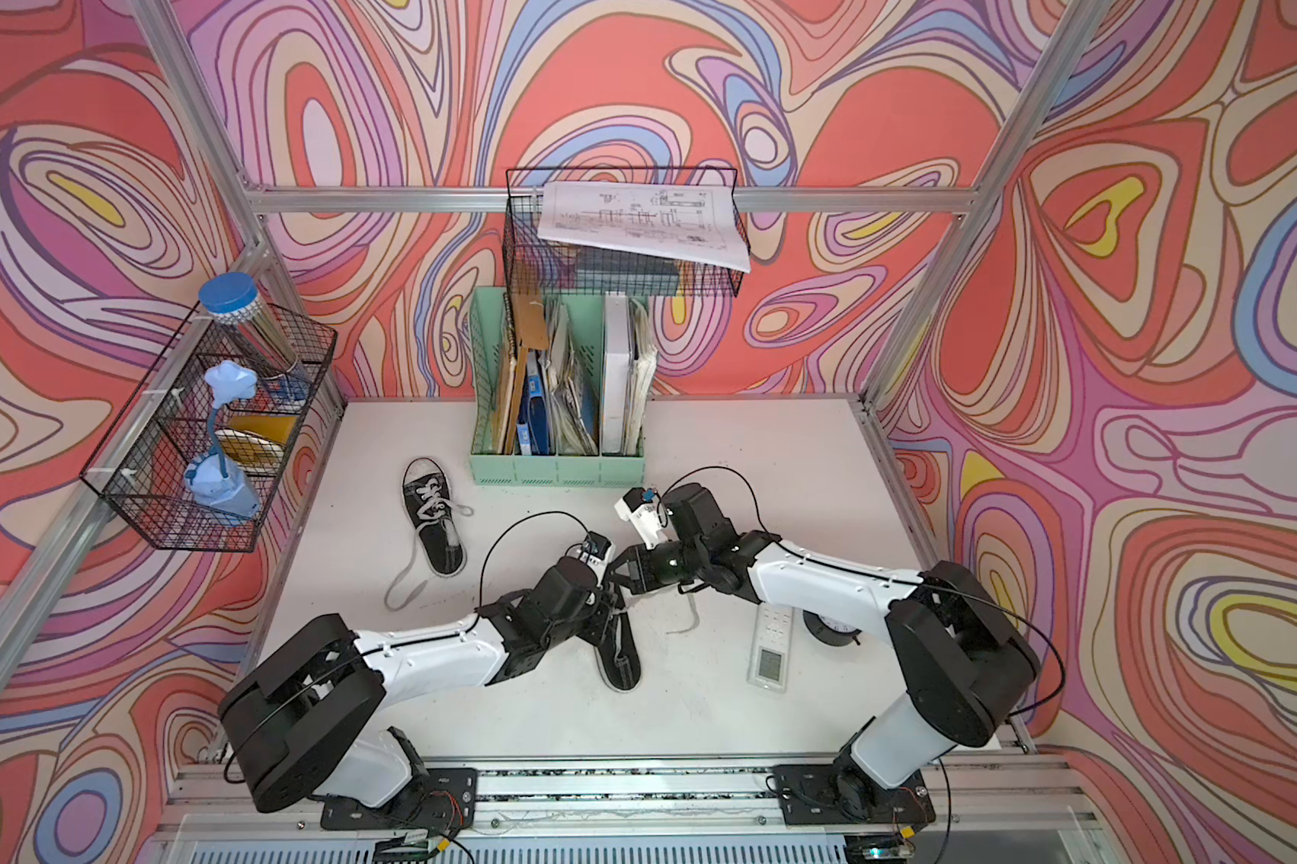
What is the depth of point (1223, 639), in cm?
57.8
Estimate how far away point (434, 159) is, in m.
0.89
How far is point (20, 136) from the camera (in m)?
0.56
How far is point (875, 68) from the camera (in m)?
0.80
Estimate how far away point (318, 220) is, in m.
0.95
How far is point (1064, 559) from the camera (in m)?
0.77
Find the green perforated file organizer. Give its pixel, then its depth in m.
(581, 315), 1.080 m
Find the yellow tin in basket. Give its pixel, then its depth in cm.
(248, 440), 71.4 cm
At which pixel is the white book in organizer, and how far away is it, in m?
(615, 338), 0.946 m
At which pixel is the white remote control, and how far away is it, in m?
(769, 654), 0.861 m
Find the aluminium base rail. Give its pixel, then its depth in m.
(1048, 830), 0.731 m
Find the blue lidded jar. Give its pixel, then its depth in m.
(232, 300), 0.702 m
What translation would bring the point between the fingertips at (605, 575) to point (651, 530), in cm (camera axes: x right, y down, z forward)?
6.5, -7.7, -5.4
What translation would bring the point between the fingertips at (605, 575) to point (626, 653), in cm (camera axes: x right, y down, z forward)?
3.0, 11.4, -1.7
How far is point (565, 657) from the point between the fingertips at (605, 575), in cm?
14.6
